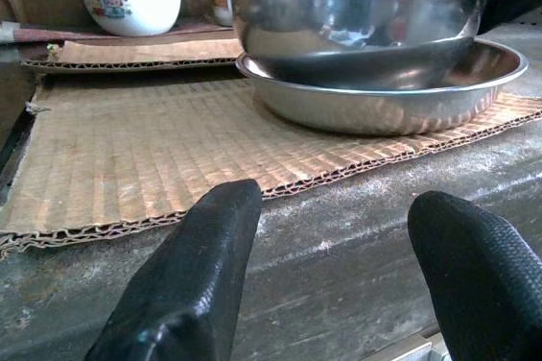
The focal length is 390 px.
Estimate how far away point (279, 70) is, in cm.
20.6
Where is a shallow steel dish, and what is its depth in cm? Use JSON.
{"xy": [420, 108], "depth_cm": 17.6}
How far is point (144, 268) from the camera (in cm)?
6.5
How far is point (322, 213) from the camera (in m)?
0.15
